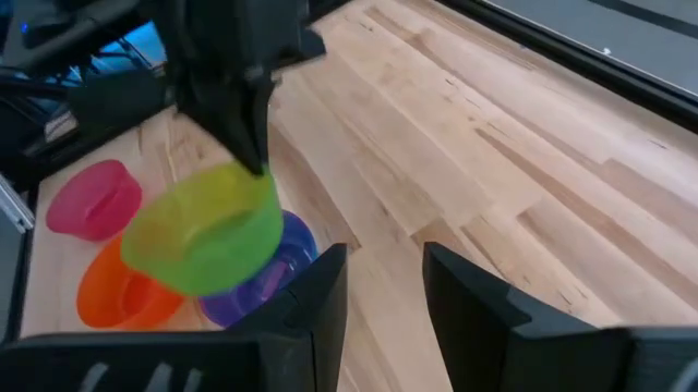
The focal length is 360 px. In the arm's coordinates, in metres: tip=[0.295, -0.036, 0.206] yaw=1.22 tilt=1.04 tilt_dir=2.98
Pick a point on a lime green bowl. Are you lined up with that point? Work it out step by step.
Lime green bowl: pixel (202, 237)
Going straight down, the gripper lands at: (451, 383)
Offset right in the picture ~ -0.174 m
Offset up in the picture ~ 0.096 m
Picture right, in the arm's axes = (cos(yaw), sin(yaw)) = (cos(1.22), sin(1.22)) = (0.344, 0.939)
Picture up, in the arm's axes = (-sin(yaw), cos(yaw)) = (-0.939, 0.344)
Move = offset right * picture right + offset up * picture up = -0.174 * (0.344, 0.939) + 0.096 * (-0.939, 0.344) = (-0.150, -0.130) m
New position = tip + move = (0.295, -0.036) + (-0.150, -0.130) = (0.145, -0.166) m
Length of the move = sqrt((-0.150)**2 + (-0.130)**2) = 0.198 m
Lined up (within 0.02 m)? 0.198 >= 0.02, so no
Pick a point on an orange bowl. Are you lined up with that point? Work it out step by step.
Orange bowl: pixel (124, 301)
Going straight down, the gripper lands at: (451, 383)
Offset right in the picture ~ -0.355 m
Offset up in the picture ~ 0.099 m
Picture right, in the arm's axes = (cos(yaw), sin(yaw)) = (cos(1.22), sin(1.22)) = (0.344, 0.939)
Picture up, in the arm's axes = (-sin(yaw), cos(yaw)) = (-0.939, 0.344)
Move = offset right * picture right + offset up * picture up = -0.355 * (0.344, 0.939) + 0.099 * (-0.939, 0.344) = (-0.215, -0.299) m
New position = tip + move = (0.295, -0.036) + (-0.215, -0.299) = (0.080, -0.335) m
Length of the move = sqrt((-0.215)**2 + (-0.299)**2) = 0.368 m
Lined up (within 0.02 m)? 0.368 >= 0.02, so no
